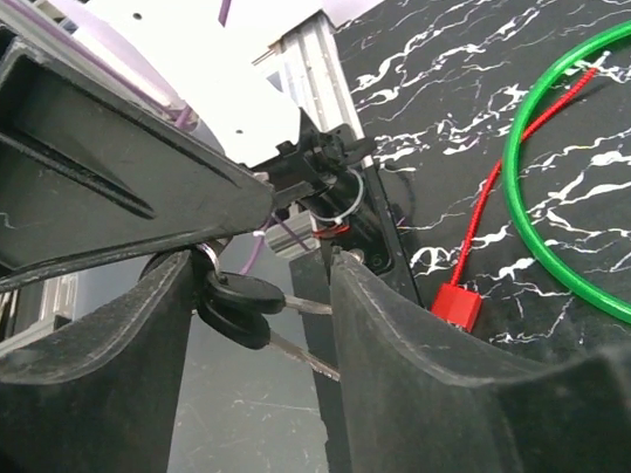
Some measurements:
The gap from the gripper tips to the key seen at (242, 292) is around 1.0 cm.
